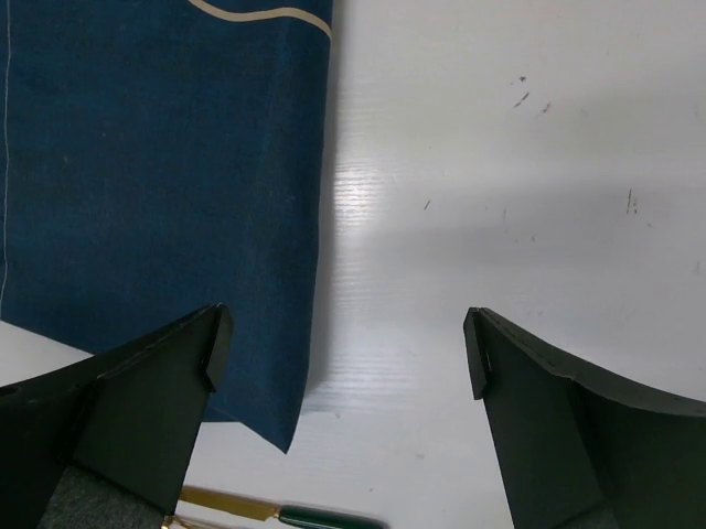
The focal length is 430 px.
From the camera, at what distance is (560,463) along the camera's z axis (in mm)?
83

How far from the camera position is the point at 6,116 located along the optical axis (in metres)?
0.305

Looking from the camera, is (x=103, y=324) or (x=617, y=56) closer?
(x=617, y=56)

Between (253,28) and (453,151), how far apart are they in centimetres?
14.2

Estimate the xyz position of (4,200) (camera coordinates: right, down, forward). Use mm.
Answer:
(-267, -46, 319)

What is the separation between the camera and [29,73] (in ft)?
0.966

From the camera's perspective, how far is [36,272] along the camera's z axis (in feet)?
1.071

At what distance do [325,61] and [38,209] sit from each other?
0.240 meters

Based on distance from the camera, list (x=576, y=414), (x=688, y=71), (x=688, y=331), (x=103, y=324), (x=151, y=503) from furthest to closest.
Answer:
1. (x=103, y=324)
2. (x=688, y=331)
3. (x=688, y=71)
4. (x=151, y=503)
5. (x=576, y=414)

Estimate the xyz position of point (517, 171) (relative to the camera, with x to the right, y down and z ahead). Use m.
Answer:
(0.092, -0.053, 0.255)

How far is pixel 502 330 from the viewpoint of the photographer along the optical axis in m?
0.120

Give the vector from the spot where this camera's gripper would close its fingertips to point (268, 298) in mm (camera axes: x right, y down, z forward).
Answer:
(-52, 3, 116)

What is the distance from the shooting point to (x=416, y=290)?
280 millimetres

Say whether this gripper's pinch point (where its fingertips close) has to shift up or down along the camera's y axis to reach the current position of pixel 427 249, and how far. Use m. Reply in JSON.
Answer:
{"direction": "up", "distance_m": 0.026}

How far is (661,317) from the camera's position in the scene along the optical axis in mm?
257

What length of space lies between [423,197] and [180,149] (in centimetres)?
16.4

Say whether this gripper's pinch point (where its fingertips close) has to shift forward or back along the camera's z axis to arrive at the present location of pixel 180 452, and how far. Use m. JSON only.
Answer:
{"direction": "back", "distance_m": 0.032}

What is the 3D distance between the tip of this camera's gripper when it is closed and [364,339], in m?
0.147

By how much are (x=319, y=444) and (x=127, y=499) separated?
0.783 ft

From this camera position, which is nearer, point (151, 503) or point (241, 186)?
point (151, 503)

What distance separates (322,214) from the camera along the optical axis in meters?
0.280

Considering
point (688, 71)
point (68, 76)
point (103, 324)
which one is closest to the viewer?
point (688, 71)

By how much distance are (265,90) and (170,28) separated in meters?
0.077

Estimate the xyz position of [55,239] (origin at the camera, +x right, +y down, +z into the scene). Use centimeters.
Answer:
(-22.8, -1.6, 31.8)

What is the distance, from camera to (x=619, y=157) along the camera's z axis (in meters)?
0.245

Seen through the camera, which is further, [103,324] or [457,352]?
[103,324]

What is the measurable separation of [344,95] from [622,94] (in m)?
0.158
